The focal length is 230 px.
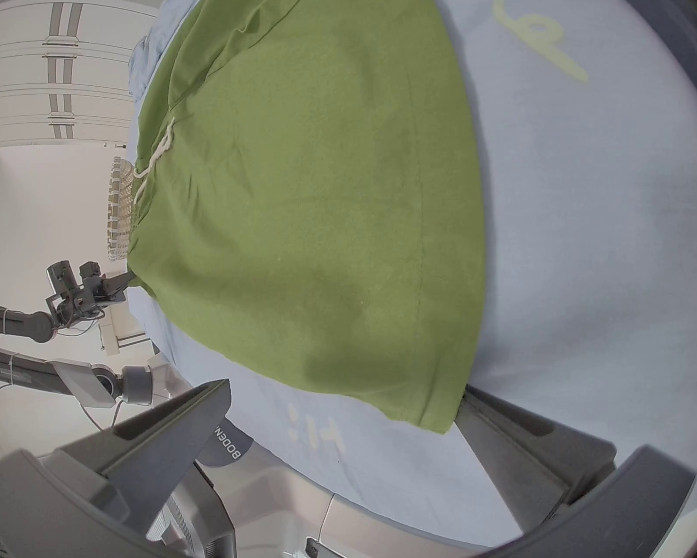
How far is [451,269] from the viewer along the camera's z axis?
2.96 inches

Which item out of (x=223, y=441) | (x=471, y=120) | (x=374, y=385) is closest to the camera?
(x=471, y=120)

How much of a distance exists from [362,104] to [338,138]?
19mm

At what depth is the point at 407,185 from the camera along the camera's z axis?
0.261ft

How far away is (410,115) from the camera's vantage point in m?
0.074

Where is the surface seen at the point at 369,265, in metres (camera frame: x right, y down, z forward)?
(0.009, -0.005, 0.092)

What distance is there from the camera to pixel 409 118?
75mm

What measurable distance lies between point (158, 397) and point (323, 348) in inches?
19.48

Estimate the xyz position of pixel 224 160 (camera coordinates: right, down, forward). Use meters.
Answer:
(-0.095, -0.091, 0.147)

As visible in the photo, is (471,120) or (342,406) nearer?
(471,120)

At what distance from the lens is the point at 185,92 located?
0.154 meters

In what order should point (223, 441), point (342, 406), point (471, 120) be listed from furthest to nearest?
point (223, 441) > point (342, 406) > point (471, 120)

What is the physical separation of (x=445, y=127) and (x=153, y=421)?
13.3 centimetres

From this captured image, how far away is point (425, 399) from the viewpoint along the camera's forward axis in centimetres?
8.0

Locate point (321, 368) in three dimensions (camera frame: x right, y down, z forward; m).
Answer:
(-0.011, 0.040, 0.096)

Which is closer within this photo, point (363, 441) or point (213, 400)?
point (213, 400)

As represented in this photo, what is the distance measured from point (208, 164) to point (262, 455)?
0.278 metres

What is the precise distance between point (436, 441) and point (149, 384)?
53.5cm

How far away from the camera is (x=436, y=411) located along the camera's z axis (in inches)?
3.08

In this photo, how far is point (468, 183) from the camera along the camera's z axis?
0.223 ft

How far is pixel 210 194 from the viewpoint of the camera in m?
0.163

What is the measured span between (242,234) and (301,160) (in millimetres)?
67
